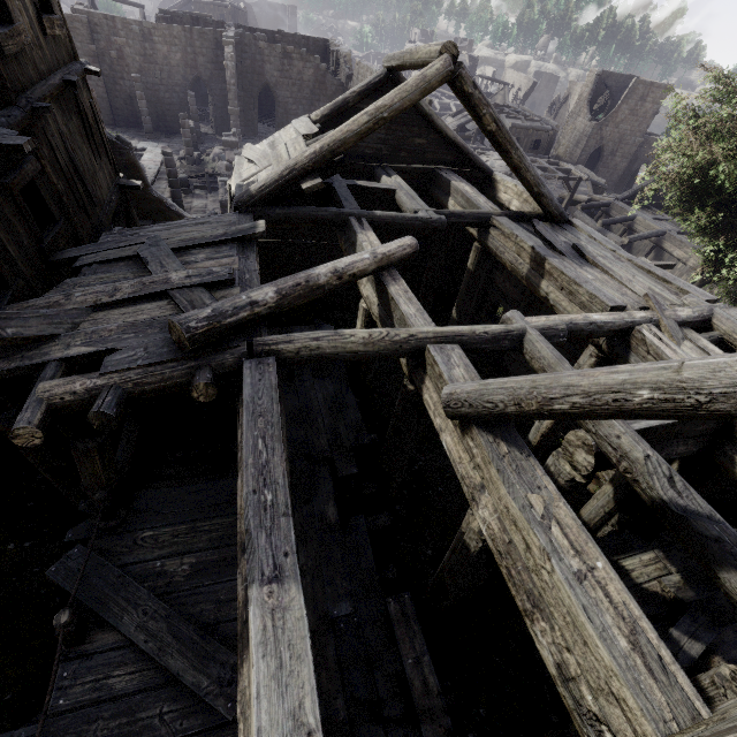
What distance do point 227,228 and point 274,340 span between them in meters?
3.51

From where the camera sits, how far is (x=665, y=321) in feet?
21.7

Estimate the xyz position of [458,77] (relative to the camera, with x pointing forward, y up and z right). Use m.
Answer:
(7.39, 5.83, 1.81)

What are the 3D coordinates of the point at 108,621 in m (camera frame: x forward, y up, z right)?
(4.86, -3.33, -3.42)

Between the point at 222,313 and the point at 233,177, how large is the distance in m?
8.39

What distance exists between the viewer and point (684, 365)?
270cm

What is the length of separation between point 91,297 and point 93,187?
609 centimetres

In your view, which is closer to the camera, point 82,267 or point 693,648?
point 693,648

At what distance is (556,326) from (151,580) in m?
7.22

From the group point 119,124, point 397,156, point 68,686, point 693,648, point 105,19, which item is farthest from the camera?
point 119,124

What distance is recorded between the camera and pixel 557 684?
305 cm

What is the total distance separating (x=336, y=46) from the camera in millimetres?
33969

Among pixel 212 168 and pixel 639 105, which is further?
pixel 639 105

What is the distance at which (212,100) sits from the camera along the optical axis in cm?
3039

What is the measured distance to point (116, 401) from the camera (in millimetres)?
4230

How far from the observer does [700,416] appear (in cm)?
264

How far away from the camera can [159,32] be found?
27016 millimetres

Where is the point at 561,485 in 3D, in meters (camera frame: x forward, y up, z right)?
(4.96, -1.57, 2.60)

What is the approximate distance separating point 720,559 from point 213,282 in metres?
6.73

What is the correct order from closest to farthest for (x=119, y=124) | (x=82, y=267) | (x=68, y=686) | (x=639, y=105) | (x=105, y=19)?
1. (x=68, y=686)
2. (x=82, y=267)
3. (x=105, y=19)
4. (x=119, y=124)
5. (x=639, y=105)

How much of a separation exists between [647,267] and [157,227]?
35.2 feet

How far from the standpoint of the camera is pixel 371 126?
24.6 feet

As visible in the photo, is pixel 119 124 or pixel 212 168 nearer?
pixel 212 168
